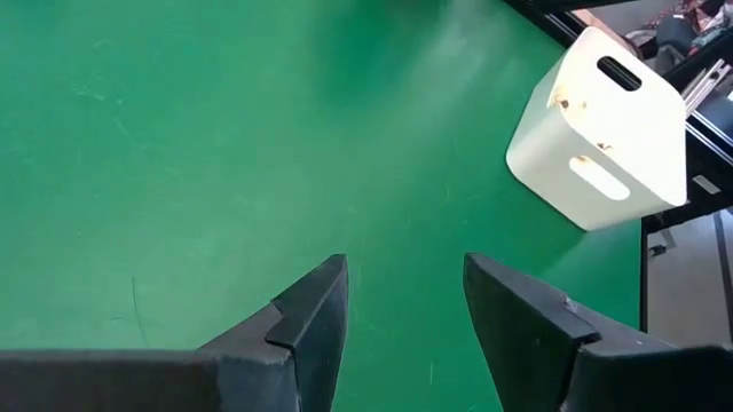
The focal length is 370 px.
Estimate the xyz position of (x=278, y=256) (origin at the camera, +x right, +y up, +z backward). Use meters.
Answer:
(-0.060, -0.031, -0.247)

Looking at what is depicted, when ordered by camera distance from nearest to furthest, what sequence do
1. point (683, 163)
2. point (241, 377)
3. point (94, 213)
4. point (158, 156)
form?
1. point (241, 377)
2. point (94, 213)
3. point (158, 156)
4. point (683, 163)

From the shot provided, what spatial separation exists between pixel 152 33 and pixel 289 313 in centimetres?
30.0

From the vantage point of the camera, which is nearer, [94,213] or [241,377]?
[241,377]

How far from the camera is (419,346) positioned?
0.261m

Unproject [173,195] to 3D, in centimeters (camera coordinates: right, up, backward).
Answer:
(-12.6, 1.0, -23.7)

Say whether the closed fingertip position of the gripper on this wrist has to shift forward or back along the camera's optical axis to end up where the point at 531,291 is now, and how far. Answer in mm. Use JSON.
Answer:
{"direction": "back", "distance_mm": 32}

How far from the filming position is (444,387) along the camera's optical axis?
25.5 cm

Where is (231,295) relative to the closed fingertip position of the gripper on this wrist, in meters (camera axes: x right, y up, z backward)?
(-0.094, -0.033, -0.116)

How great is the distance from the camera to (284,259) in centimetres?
24.8

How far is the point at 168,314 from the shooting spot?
0.209m

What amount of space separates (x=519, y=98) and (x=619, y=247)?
199 millimetres

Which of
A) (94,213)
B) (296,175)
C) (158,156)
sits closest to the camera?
(94,213)

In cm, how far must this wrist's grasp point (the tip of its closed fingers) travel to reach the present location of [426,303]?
17.7

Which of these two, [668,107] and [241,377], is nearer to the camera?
[241,377]

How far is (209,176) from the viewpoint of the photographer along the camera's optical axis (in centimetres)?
25.1

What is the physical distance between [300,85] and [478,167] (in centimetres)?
18.2

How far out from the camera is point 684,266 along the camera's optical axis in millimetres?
1981

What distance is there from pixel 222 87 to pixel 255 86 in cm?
2.6

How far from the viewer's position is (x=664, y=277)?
187.5 centimetres

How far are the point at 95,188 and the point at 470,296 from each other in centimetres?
22.9

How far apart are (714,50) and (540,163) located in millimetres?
367

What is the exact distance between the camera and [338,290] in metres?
0.090

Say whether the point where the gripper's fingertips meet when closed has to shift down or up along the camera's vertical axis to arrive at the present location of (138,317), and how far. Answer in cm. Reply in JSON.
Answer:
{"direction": "down", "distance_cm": 4.0}

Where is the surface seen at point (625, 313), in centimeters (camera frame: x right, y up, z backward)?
(24.9, -10.0, -35.7)

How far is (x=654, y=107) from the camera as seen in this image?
0.418m

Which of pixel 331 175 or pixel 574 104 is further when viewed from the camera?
pixel 574 104
